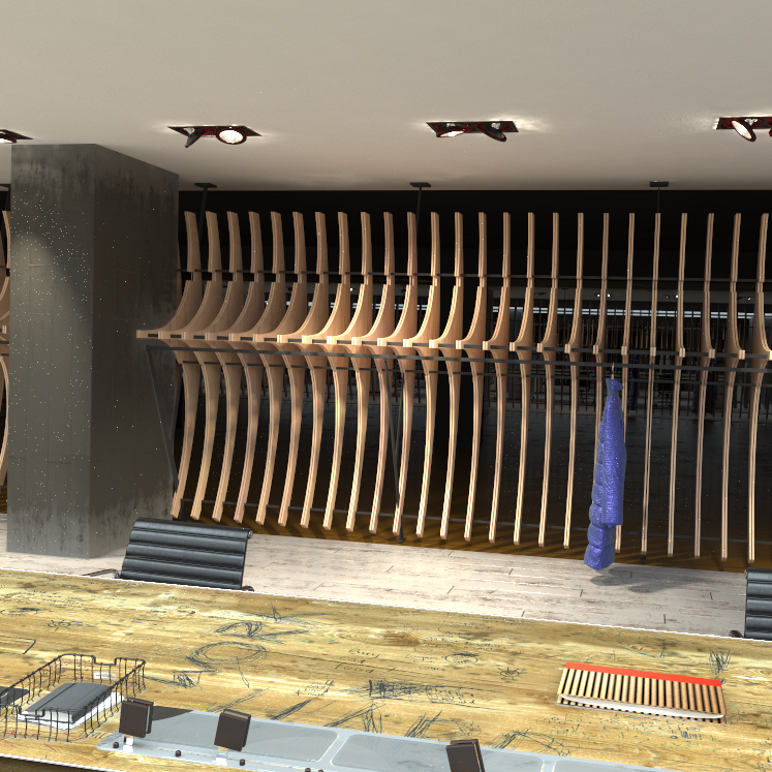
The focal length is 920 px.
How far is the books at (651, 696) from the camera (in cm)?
210.7
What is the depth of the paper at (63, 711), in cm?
193.2
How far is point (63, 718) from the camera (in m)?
1.930
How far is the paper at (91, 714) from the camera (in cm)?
193.2
